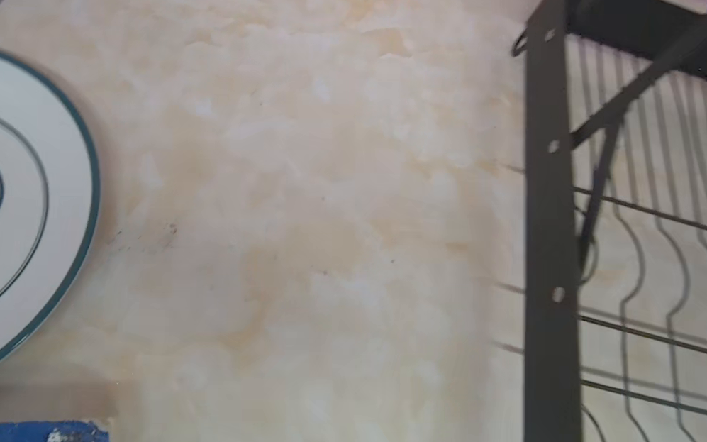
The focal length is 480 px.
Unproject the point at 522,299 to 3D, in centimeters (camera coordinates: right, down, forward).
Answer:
(11.4, 5.0, 33.0)

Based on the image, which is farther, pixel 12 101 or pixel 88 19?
pixel 88 19

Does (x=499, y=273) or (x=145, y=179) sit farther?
(x=499, y=273)

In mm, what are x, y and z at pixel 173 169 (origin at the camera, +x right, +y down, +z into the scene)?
(-117, -31, 304)

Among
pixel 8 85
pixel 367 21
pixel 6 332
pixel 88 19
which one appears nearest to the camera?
pixel 6 332

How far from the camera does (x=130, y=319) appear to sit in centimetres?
26.4

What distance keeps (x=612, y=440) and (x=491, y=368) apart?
0.282ft

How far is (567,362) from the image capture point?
24.4 centimetres

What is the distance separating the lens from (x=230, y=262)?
0.952ft

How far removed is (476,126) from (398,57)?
3.22 inches

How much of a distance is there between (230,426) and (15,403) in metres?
0.11

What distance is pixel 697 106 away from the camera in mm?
450

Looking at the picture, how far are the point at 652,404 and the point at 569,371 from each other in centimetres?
13.0

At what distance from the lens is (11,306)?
0.24m

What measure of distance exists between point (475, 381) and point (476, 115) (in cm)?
19.2

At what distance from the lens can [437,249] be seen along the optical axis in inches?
12.94

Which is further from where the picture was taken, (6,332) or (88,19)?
(88,19)

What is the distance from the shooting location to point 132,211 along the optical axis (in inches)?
11.31

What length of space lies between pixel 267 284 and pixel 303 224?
44 millimetres

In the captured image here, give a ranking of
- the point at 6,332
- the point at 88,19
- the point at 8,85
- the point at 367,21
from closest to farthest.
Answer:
the point at 6,332 → the point at 8,85 → the point at 88,19 → the point at 367,21

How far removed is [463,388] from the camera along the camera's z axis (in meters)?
0.30

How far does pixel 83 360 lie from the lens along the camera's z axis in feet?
0.82

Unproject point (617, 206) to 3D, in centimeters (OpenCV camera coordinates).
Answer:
(20.5, -1.0, 37.9)
